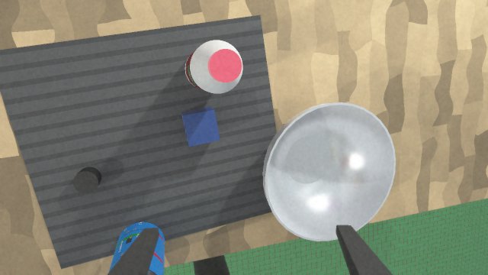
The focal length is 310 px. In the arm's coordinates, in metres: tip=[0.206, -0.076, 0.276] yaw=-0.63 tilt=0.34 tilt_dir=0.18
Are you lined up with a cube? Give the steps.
Cube: pixel (200, 126)
Spot straight below the gripper: (194, 128)
Error right in the picture ≈ 0.008 m
Error up in the picture ≈ 0.002 m
Picture right, in the arm's axes = (cos(yaw), sin(yaw)) = (cos(-0.63), sin(-0.63)) = (0.808, -0.589)
Picture up, in the arm's axes = (-sin(yaw), cos(yaw)) = (0.589, 0.808)
Move = error right · picture right + error up · picture up = 0.008 · (0.808, -0.589) + 0.002 · (0.589, 0.808) = (0.008, -0.003) m
Target = tip + move = (0.206, -0.076) + (0.008, -0.003) = (0.214, -0.079) m
Distance to move = √(0.008² + (-0.003)²) = 0.009 m
Lined up (within 0.02 m)? 0.009 < 0.02, so yes
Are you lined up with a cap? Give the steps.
Cap: pixel (87, 179)
Spot straight below the gripper: (194, 128)
Error right in the picture ≈ -0.142 m
Error up in the picture ≈ -0.064 m
Picture right, in the arm's axes = (cos(yaw), sin(yaw)) = (cos(-0.63), sin(-0.63)) = (0.808, -0.589)
Picture up, in the arm's axes = (-sin(yaw), cos(yaw)) = (0.589, 0.808)
Move = error right · picture right + error up · picture up = -0.142 · (0.808, -0.589) + (-0.064) · (0.589, 0.808) = (-0.152, 0.032) m
Target = tip + move = (0.206, -0.076) + (-0.152, 0.032) = (0.054, -0.044) m
Distance to move = √((-0.152)² + 0.032²) = 0.155 m
Lined up (within 0.02 m)? 0.155 ≥ 0.02, so no
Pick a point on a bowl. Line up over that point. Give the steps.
Bowl: pixel (329, 170)
Spot straight below the gripper: (194, 128)
Error right in the picture ≈ 0.220 m
Error up in the picture ≈ -0.091 m
Picture right, in the arm's axes = (cos(yaw), sin(yaw)) = (cos(-0.63), sin(-0.63)) = (0.808, -0.589)
Picture up, in the arm's axes = (-sin(yaw), cos(yaw)) = (0.589, 0.808)
Move = error right · picture right + error up · picture up = 0.220 · (0.808, -0.589) + (-0.091) · (0.589, 0.808) = (0.124, -0.203) m
Target = tip + move = (0.206, -0.076) + (0.124, -0.203) = (0.330, -0.279) m
Distance to move = √(0.124² + (-0.203)²) = 0.238 m
Already lined up (within 0.02 m)? 0.238 ≥ 0.02, so no
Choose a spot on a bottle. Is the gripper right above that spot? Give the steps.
Bottle: pixel (218, 67)
Spot straight below the gripper: (194, 128)
Error right in the picture ≈ 0.015 m
Error up in the picture ≈ 0.074 m
Picture right, in the arm's axes = (cos(yaw), sin(yaw)) = (cos(-0.63), sin(-0.63)) = (0.808, -0.589)
Picture up, in the arm's axes = (-sin(yaw), cos(yaw)) = (0.589, 0.808)
Move = error right · picture right + error up · picture up = 0.015 · (0.808, -0.589) + 0.074 · (0.589, 0.808) = (0.056, 0.051) m
Target = tip + move = (0.206, -0.076) + (0.056, 0.051) = (0.262, -0.025) m
Distance to move = √(0.056² + 0.051²) = 0.076 m
Lined up (within 0.02 m)? 0.076 ≥ 0.02, so no
